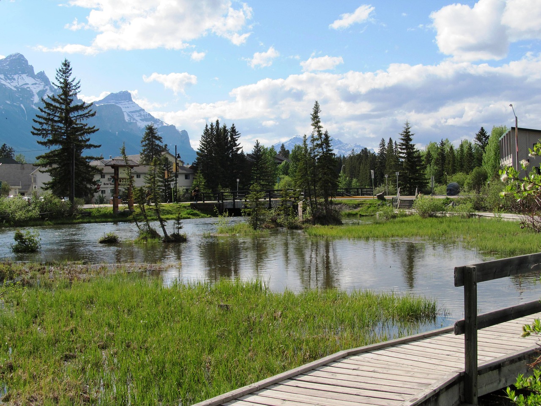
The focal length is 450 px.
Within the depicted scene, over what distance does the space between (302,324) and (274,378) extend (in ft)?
10.8

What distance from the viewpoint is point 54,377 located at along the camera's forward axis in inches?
233

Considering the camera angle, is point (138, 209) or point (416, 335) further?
point (138, 209)

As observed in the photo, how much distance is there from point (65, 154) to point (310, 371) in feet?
180

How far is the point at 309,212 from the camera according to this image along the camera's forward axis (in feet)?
118

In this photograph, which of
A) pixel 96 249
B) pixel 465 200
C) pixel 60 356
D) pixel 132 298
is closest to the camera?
pixel 60 356

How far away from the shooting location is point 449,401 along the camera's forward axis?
16.1 ft

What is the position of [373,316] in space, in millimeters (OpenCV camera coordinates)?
(2086, 2282, 9016)

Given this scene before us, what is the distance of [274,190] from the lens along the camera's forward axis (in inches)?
2179

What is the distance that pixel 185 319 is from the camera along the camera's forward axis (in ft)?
27.9

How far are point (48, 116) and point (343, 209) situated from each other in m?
38.6

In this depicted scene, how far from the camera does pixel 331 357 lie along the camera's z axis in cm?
581

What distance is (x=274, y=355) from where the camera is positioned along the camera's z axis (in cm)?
666

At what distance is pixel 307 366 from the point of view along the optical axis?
549 cm

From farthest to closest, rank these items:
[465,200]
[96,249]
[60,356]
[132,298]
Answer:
[465,200] → [96,249] → [132,298] → [60,356]

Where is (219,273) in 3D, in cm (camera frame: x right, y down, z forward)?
(-181, 252, 1599)

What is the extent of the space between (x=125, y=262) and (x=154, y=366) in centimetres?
1337

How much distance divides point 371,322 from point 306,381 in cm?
386

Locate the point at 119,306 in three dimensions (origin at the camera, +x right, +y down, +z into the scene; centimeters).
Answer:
(-321, 219, 948)

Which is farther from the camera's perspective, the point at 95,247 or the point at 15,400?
the point at 95,247

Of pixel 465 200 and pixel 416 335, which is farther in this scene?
pixel 465 200

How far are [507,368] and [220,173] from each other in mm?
74018

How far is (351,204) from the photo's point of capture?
2010 inches
